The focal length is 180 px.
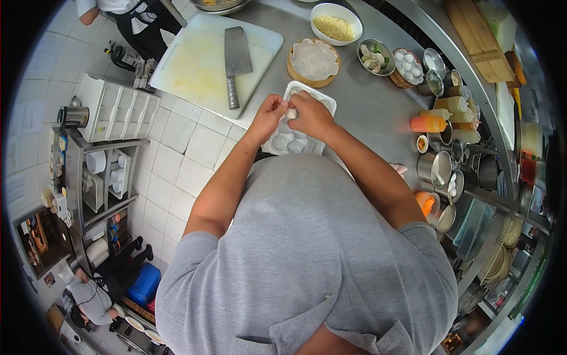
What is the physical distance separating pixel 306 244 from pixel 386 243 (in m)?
0.11

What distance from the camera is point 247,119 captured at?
1.858 feet

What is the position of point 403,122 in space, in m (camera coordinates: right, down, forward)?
(0.495, -0.217, 0.609)

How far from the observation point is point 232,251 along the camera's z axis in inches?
8.28

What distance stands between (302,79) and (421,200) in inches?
26.01

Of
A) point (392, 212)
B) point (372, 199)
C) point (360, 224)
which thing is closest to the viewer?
point (360, 224)

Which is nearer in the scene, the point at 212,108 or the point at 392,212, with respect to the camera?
the point at 392,212

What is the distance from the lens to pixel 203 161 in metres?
1.43

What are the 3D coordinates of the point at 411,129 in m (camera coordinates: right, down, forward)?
(0.542, -0.192, 0.617)

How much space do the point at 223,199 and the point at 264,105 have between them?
26.6 centimetres

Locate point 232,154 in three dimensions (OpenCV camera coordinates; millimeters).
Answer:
(-124, -48, 423)

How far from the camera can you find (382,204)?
360mm

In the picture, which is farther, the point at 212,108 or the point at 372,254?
the point at 212,108

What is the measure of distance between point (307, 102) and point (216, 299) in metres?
0.45

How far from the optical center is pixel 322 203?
0.28 metres

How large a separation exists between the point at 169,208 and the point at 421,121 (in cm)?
201.0

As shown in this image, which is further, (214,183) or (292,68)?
(292,68)

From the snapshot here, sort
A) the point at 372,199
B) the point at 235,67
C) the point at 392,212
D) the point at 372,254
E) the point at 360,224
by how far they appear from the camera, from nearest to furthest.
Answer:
the point at 372,254 < the point at 360,224 < the point at 392,212 < the point at 372,199 < the point at 235,67

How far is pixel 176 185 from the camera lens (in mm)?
1467

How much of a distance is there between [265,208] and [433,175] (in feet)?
2.52

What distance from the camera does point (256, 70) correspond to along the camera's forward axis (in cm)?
49.5

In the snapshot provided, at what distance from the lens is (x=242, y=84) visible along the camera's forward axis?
49.6cm

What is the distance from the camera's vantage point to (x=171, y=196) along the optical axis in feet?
4.86
